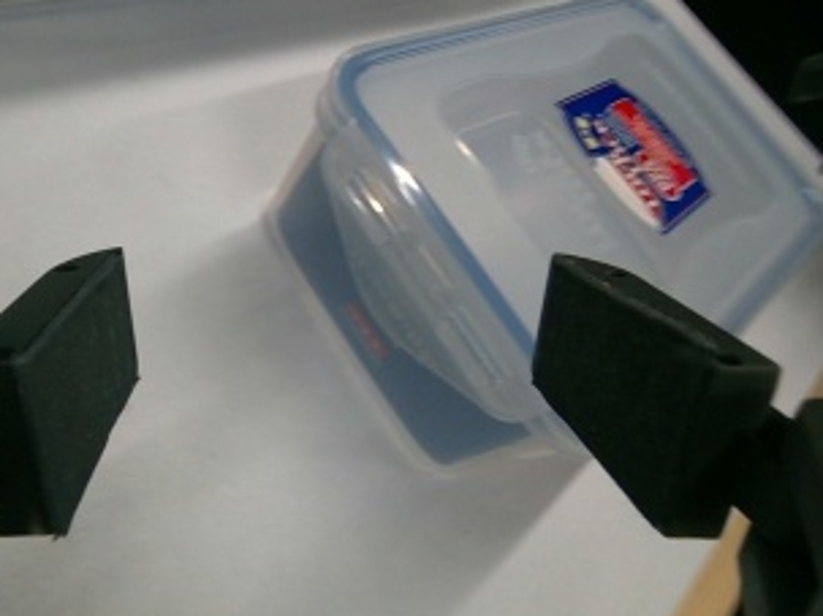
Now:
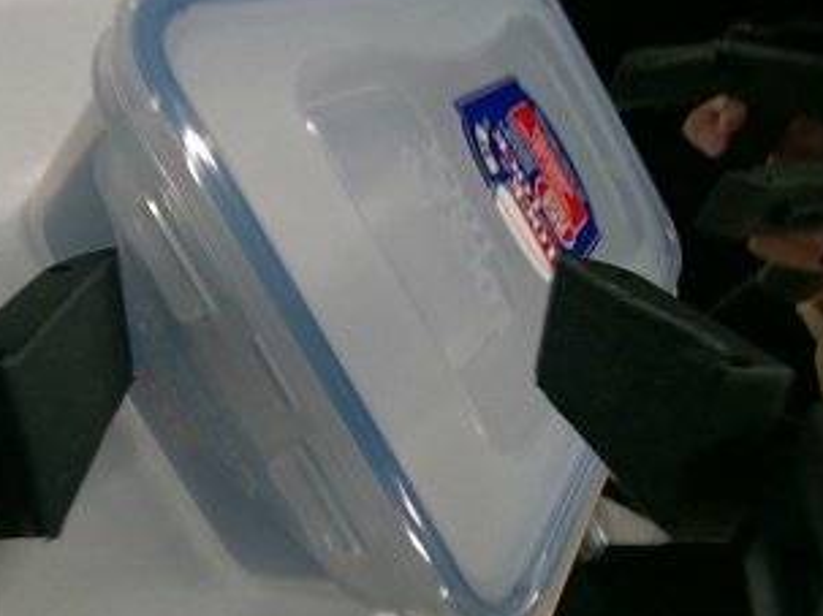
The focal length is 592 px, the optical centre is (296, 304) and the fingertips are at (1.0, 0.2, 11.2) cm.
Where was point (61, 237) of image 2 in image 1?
[293, 225]
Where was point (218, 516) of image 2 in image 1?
[409, 417]
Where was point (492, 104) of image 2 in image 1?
[593, 101]
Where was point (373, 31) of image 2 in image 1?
[497, 63]
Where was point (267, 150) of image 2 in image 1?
[427, 141]
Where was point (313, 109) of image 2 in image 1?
[451, 119]
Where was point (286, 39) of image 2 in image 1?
[436, 76]
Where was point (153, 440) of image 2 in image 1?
[355, 358]
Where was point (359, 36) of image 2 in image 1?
[487, 68]
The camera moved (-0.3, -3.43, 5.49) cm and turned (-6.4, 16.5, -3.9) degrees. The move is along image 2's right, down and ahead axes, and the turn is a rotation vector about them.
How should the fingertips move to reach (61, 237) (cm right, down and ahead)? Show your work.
Match in image 1: (293, 225)
Lens distortion: small
Corrected for the turn = (293, 225) rotated by (6.4, -16.5, 3.9) degrees = (124, 145)
Disparity in y = 145 - 237 = -92 px
Pixels from centre = 145 - 304 = -159 px
Depth = (focal length * move down - pixels from centre * move ahead) / disparity = (592 * (-3.43) - (-159) * 5.49) / (-92) = (-2030.56 - (-872.91)) / (-92) = -1157.65 / (-92) = 12.6 cm
Right of the camera = (x - centre x) * depth / focal length = (61 - 296) * 12.6 / 592 = -5.0 cm
Down from the camera = (y - centre y) * depth / focal length = (237 - 304) * 12.6 / 592 = -1.4 cm
Offset = (right, down, depth) - fingertips = (-5.0, -1.4, 12.6) - (1.0, 0.2, 11.2) = (-6.0, -1.6, 1.4) cm
Would the fingertips close on that exact spot? no
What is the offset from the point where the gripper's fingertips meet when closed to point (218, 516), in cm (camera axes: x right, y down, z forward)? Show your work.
Match in image 1: (409, 417)
Lens distortion: small
Corrected for the turn = (409, 417) rotated by (6.4, -16.5, 3.9) degrees = (231, 350)
Disparity in y = 350 - 516 = -166 px
Pixels from centre = 350 - 304 = 46 px
Depth = (focal length * move down - pixels from centre * move ahead) / disparity = (592 * (-3.43) - 46 * 5.49) / (-166) = (-2030.56 - 252.54) / (-166) = -2283.1 / (-166) = 13.8 cm
Right of the camera = (x - centre x) * depth / focal length = (218 - 296) * 13.8 / 592 = -1.8 cm
Down from the camera = (y - centre y) * depth / focal length = (516 - 304) * 13.8 / 592 = 4.9 cm
Offset = (right, down, depth) - fingertips = (-1.8, 4.9, 13.8) - (1.0, 0.2, 11.2) = (-2.8, 4.7, 2.6) cm
Would the fingertips close on that exact spot? no
